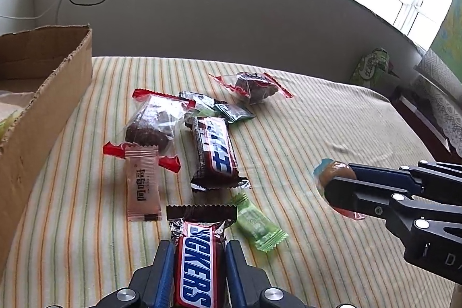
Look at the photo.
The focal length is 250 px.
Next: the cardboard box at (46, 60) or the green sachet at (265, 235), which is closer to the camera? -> The green sachet
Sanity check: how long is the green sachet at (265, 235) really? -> About 4.5 cm
